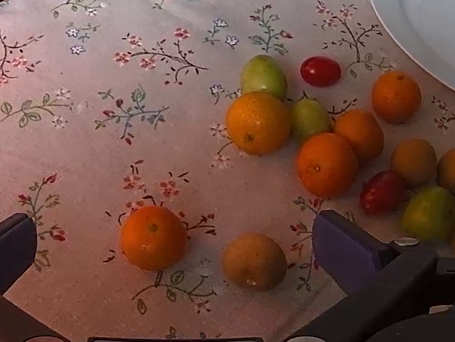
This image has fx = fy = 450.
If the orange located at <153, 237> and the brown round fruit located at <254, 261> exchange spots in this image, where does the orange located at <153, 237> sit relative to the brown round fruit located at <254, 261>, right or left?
right
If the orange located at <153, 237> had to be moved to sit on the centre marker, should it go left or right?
right
